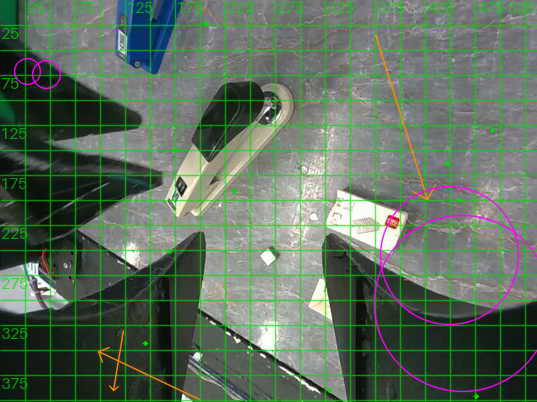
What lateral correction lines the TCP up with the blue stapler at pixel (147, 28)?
0.108 meters left
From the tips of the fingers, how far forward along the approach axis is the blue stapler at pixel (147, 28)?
around 0.242 meters
